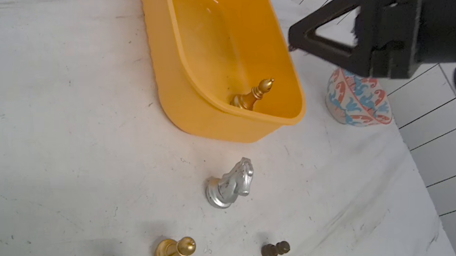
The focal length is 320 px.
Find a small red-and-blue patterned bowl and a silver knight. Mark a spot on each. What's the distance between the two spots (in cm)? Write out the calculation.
Small red-and-blue patterned bowl: at (356, 101), depth: about 45.5 cm
Silver knight: at (230, 182), depth: about 29.3 cm
Offset in the image plane: about 22.7 cm
Depth offset = 45.5 - 29.3 = 16.2 cm
Total distance = sqrt(offset in the image plane^2 + depth offset^2) = sqrt(22.7^2 + 16.2^2) = 27.9 cm
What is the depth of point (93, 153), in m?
0.261
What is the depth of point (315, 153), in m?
0.442
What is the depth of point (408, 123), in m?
0.697
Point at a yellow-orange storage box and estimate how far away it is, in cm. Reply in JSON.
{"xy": [203, 121], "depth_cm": 29.9}
